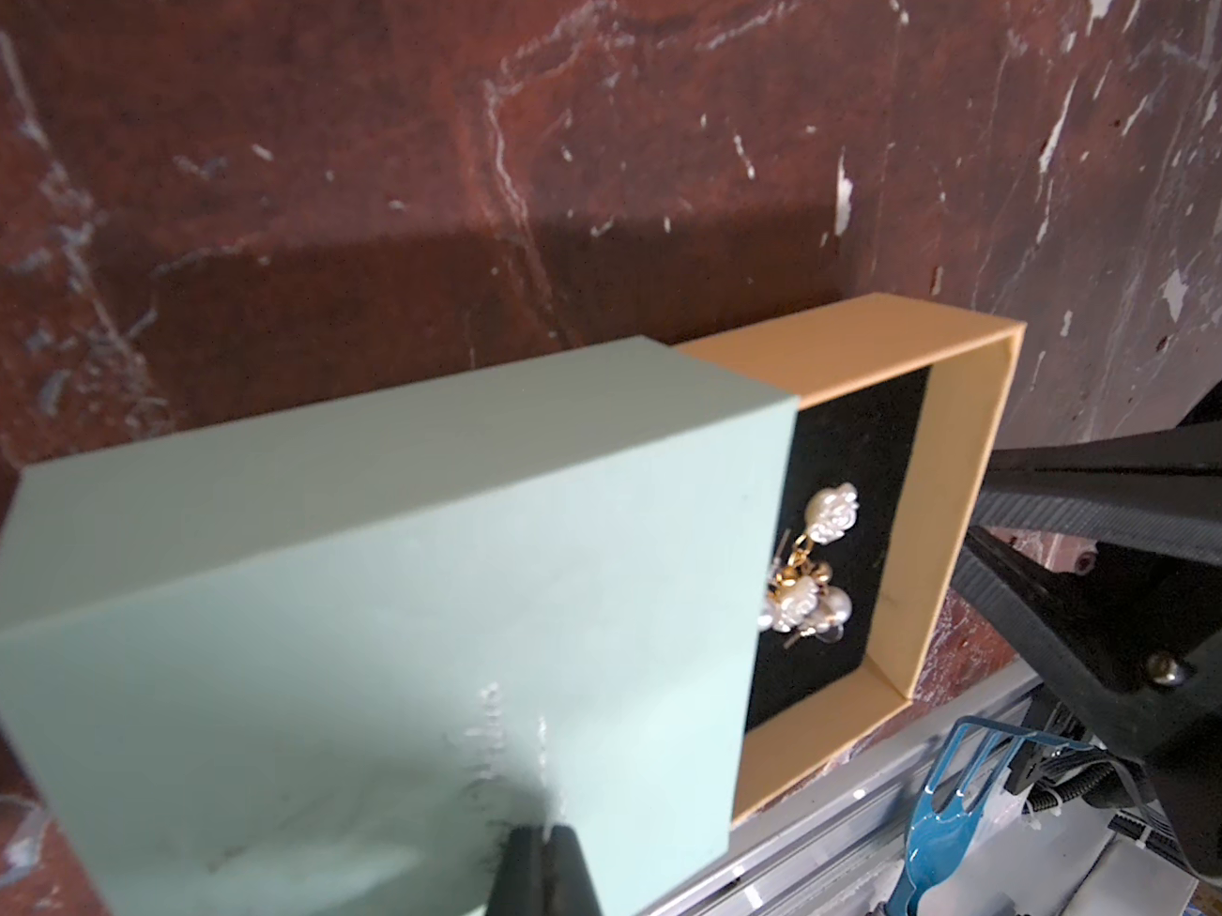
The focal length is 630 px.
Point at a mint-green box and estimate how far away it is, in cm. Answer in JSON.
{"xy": [348, 633], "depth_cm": 6.4}
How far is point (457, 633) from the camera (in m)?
0.071
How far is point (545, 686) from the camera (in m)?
0.082
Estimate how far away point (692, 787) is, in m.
0.110
